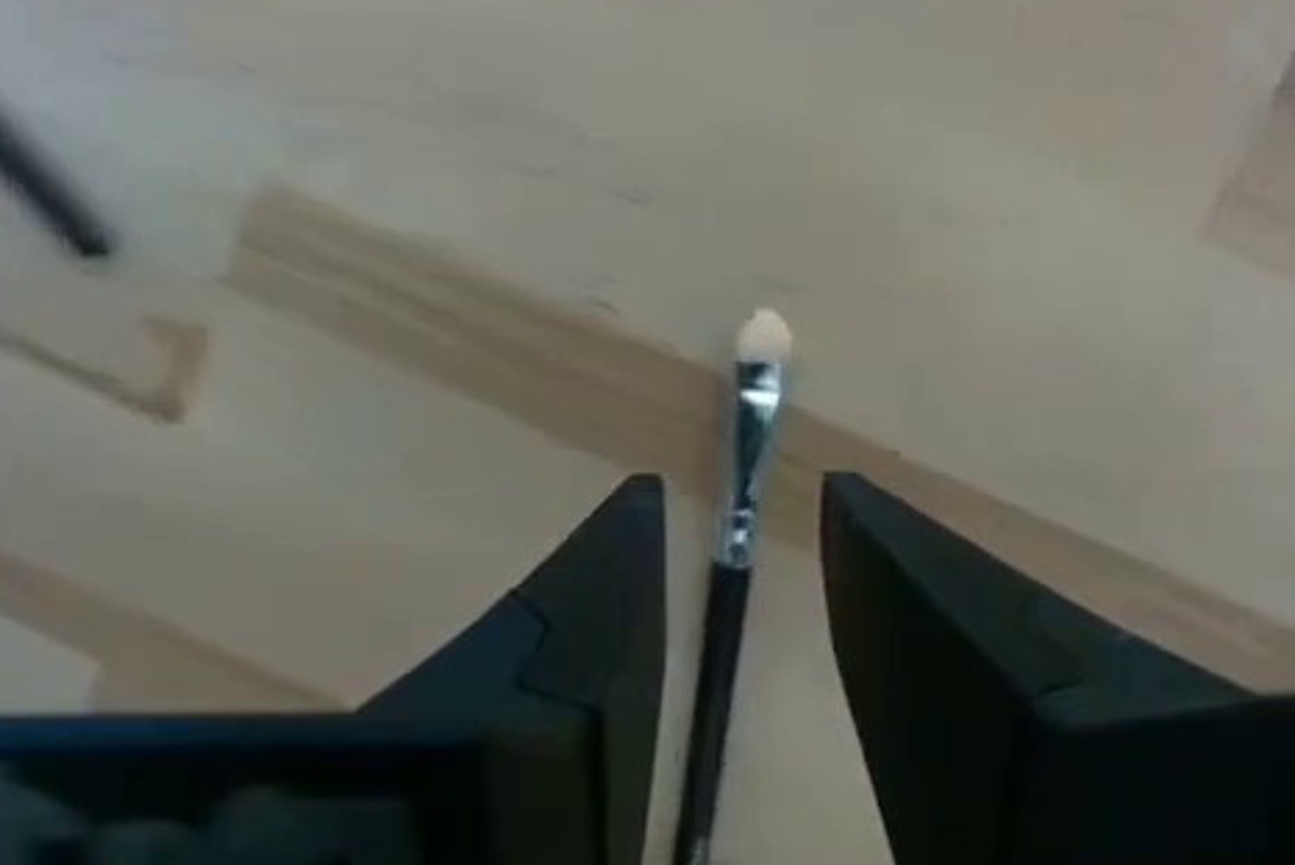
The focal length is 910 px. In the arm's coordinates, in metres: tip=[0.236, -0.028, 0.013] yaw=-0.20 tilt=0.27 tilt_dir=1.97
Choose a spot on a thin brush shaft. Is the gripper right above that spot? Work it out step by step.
Thin brush shaft: at (729, 579)
Going straight down, the gripper lands at: (770, 464)
Error right in the image ≈ -0.005 m
Error up in the image ≈ -0.018 m
Image right, in the arm's axes = (cos(yaw), sin(yaw)) = (cos(-0.20), sin(-0.20)) = (0.980, -0.199)
Image up, in the arm's axes = (-sin(yaw), cos(yaw)) = (0.199, 0.980)
Move = error right · image right + error up · image up = -0.005 · (0.980, -0.199) + (-0.018) · (0.199, 0.980) = (-0.008, -0.017) m
Target = tip + move = (0.236, -0.028) + (-0.008, -0.017) = (0.228, -0.045) m
Length of the move = √((-0.008)² + (-0.017)²) = 0.019 m
Lined up (within 0.02 m)? 0.019 < 0.02, so yes
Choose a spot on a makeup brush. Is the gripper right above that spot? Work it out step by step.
Makeup brush: at (762, 349)
Going straight down, the gripper lands at: (770, 464)
Error right in the image ≈ -0.001 m
Error up in the image ≈ 0.017 m
Image right, in the arm's axes = (cos(yaw), sin(yaw)) = (cos(-0.20), sin(-0.20)) = (0.980, -0.199)
Image up, in the arm's axes = (-sin(yaw), cos(yaw)) = (0.199, 0.980)
Move = error right · image right + error up · image up = -0.001 · (0.980, -0.199) + 0.017 · (0.199, 0.980) = (0.002, 0.017) m
Target = tip + move = (0.236, -0.028) + (0.002, 0.017) = (0.238, -0.011) m
Length of the move = √(0.002² + 0.017²) = 0.017 m
Lined up (within 0.02 m)? 0.017 < 0.02, so yes
